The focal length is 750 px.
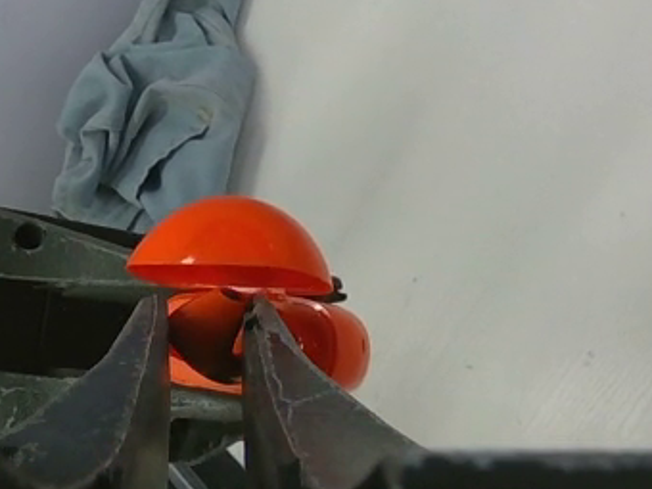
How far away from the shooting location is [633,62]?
470 mm

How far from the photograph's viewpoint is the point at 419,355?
1.585ft

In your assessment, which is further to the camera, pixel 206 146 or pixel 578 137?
pixel 206 146

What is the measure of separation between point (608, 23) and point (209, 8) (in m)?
0.336

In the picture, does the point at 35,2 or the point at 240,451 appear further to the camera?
the point at 35,2

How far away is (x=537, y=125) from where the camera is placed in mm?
490

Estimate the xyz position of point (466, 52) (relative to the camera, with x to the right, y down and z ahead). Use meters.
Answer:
(0.096, -0.134, 0.536)

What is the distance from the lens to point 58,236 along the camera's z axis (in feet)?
0.613

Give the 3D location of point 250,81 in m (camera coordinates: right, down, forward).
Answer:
(-0.065, -0.139, 0.631)

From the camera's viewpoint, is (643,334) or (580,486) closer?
(580,486)

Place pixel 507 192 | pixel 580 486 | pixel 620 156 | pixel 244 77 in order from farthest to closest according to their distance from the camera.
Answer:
pixel 244 77 > pixel 507 192 > pixel 620 156 > pixel 580 486

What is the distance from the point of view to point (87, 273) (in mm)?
183

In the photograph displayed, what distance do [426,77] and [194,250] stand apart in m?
0.432

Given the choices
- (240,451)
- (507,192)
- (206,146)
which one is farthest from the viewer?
(206,146)

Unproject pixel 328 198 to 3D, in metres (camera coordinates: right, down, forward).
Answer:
(0.000, -0.034, 0.560)

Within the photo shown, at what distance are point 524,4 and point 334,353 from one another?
430 millimetres

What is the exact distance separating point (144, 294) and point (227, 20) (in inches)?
20.74

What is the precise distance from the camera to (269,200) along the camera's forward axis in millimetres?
589

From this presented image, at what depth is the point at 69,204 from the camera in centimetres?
64.2

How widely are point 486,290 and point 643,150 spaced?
0.387 feet

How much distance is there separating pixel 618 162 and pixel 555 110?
5.4cm

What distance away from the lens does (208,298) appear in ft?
0.493

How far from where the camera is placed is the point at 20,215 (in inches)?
7.43
